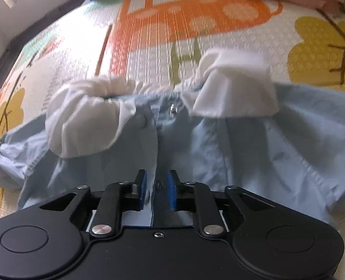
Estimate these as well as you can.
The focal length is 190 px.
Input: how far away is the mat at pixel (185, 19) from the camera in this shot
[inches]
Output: About 11.9 inches from the camera.
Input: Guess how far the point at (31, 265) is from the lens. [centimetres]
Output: Approximately 3.1 centimetres.
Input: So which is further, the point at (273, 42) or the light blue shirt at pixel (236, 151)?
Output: The more distant is the point at (273, 42).
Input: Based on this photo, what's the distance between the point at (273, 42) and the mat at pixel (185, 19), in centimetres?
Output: About 16.6 centimetres apart.
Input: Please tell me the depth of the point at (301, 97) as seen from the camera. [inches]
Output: Maybe 6.1 inches.
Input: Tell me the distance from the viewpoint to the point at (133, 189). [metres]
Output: Its depth is about 0.089 metres.
